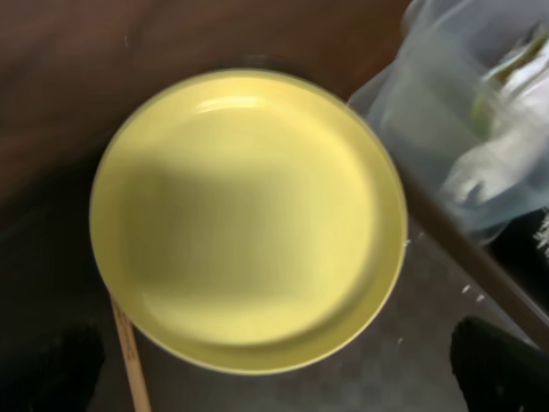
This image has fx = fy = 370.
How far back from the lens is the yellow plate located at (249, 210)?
23 cm
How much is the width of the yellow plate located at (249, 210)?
18 cm
